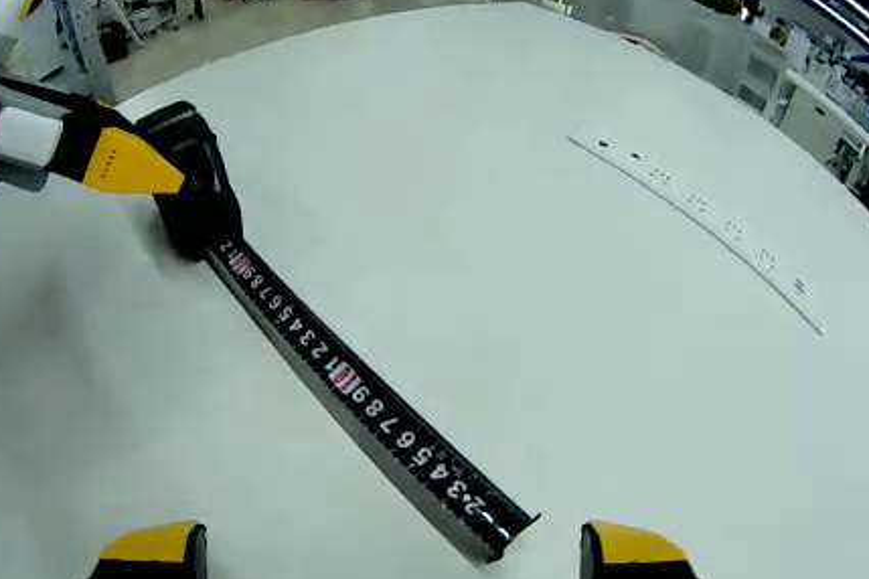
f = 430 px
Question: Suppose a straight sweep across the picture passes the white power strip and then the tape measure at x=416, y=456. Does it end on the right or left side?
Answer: left

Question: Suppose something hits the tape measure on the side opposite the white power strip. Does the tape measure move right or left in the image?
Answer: right

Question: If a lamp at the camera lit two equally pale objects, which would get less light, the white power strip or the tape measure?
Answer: the white power strip

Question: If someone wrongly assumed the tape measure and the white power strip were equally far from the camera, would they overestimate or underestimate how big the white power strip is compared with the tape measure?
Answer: underestimate

